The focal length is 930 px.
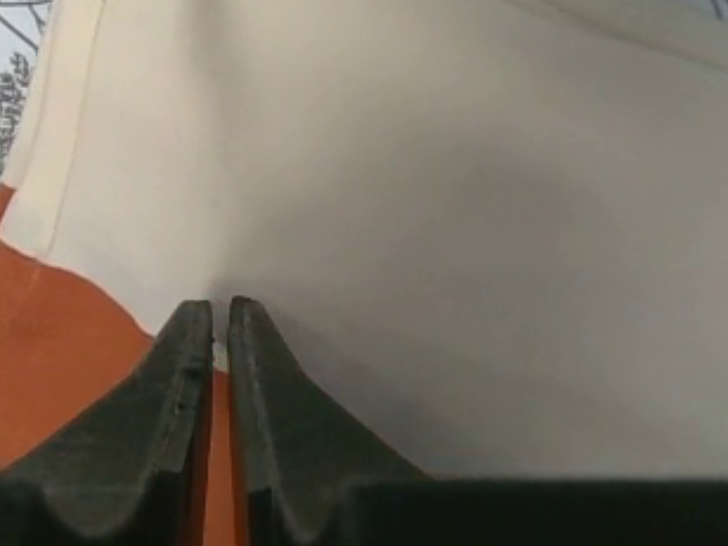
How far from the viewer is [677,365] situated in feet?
0.458

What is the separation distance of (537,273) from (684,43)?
38 mm

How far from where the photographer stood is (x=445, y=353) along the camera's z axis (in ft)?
0.497

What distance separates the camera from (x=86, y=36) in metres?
0.156

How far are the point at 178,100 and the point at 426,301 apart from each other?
53mm

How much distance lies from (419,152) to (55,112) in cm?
6.9

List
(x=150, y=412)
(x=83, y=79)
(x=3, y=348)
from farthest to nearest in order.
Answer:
(x=3, y=348) → (x=83, y=79) → (x=150, y=412)

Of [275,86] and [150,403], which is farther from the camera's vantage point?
[275,86]

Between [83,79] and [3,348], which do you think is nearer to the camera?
[83,79]

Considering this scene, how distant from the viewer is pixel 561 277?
0.142m

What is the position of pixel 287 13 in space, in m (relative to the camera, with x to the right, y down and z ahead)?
(-0.012, -0.041, 0.144)

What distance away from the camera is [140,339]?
17.1 centimetres

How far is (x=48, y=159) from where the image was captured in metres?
0.167

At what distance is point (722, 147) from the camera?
0.426ft

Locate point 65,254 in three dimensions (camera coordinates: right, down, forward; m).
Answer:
(-0.057, -0.004, 0.172)

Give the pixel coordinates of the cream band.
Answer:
[488,239]

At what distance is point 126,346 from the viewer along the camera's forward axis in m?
0.173
